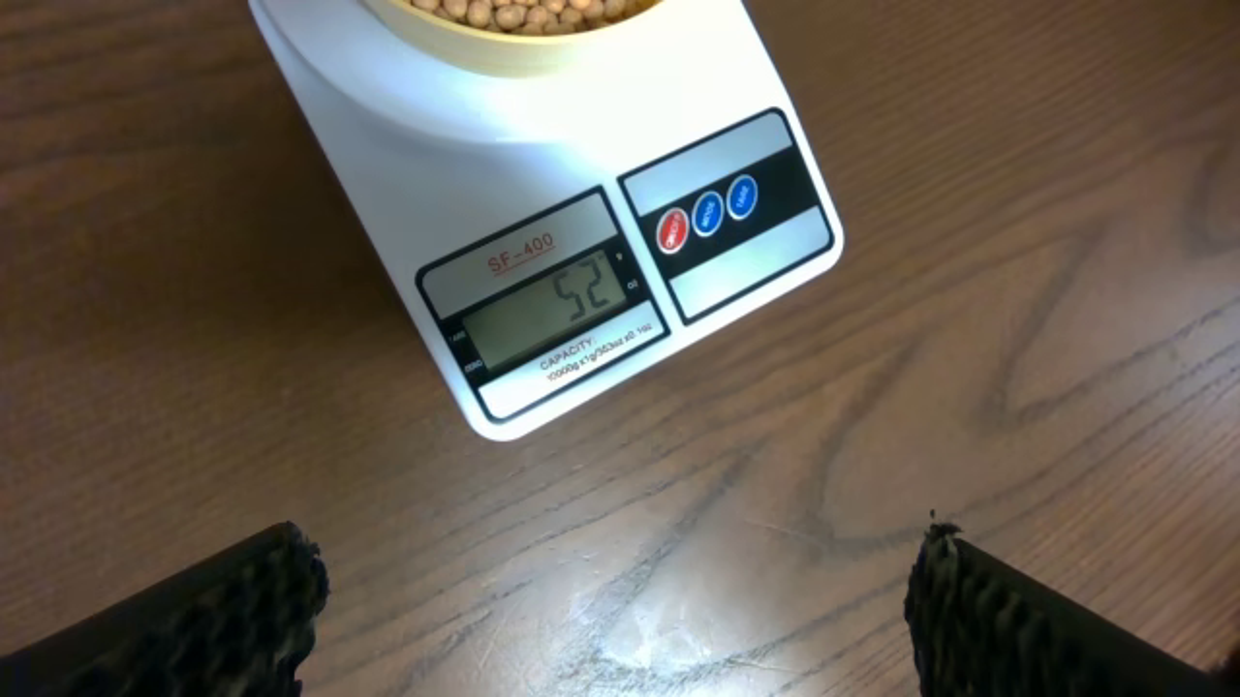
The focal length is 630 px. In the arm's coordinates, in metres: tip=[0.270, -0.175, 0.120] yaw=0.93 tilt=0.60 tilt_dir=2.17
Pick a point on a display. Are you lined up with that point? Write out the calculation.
Display: pixel (562, 306)
Going straight down, the gripper lands at: (541, 482)
Error right in the picture ≈ 0.004 m
Error up in the picture ≈ 0.059 m
Picture right, in the arm's axes = (cos(yaw), sin(yaw)) = (cos(0.93), sin(0.93)) = (0.598, 0.802)
Picture up, in the arm's axes = (-sin(yaw), cos(yaw)) = (-0.802, 0.598)
Move = error right * picture right + error up * picture up = 0.004 * (0.598, 0.802) + 0.059 * (-0.802, 0.598) = (-0.045, 0.038) m
Goal = tip + move = (0.270, -0.175) + (-0.045, 0.038) = (0.225, -0.137) m
Distance to move = sqrt((-0.045)^2 + 0.038^2) = 0.059 m
Lined up (within 0.02 m)? 0.059 >= 0.02, so no
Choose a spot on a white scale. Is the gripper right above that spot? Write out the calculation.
White scale: pixel (580, 252)
Going straight down, the gripper lands at: (541, 482)
Error right in the picture ≈ 0.009 m
Error up in the picture ≈ 0.077 m
Picture right, in the arm's axes = (cos(yaw), sin(yaw)) = (cos(0.93), sin(0.93)) = (0.598, 0.802)
Picture up, in the arm's axes = (-sin(yaw), cos(yaw)) = (-0.802, 0.598)
Move = error right * picture right + error up * picture up = 0.009 * (0.598, 0.802) + 0.077 * (-0.802, 0.598) = (-0.056, 0.053) m
Goal = tip + move = (0.270, -0.175) + (-0.056, 0.053) = (0.214, -0.122) m
Distance to move = sqrt((-0.056)^2 + 0.053^2) = 0.077 m
Lined up (within 0.02 m)? 0.077 >= 0.02, so no
